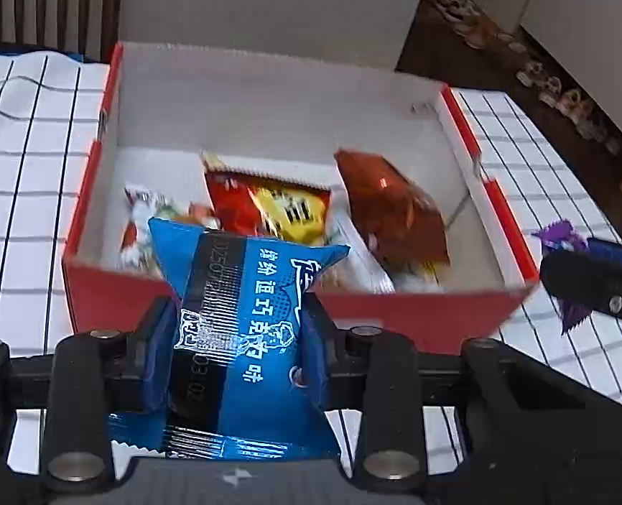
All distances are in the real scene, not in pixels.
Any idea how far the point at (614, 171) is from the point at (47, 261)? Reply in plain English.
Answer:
I'd say 93.0 inches.
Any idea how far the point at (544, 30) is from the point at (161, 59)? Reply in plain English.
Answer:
I'd say 97.4 inches.
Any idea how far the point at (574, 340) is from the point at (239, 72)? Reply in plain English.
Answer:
I'd say 14.7 inches.
